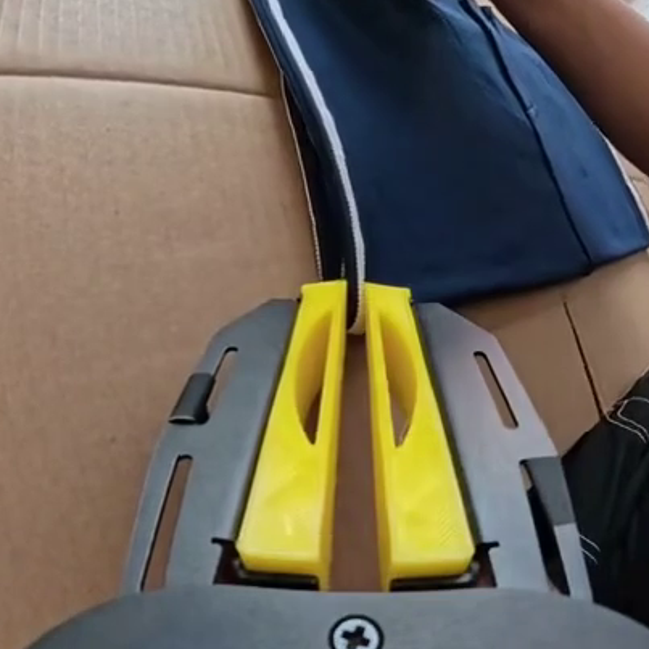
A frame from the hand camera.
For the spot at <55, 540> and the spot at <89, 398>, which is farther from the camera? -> the spot at <89, 398>
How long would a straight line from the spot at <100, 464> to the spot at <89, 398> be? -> 0.037 meters
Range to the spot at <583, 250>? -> 0.619 meters
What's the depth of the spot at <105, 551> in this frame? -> 0.215 meters
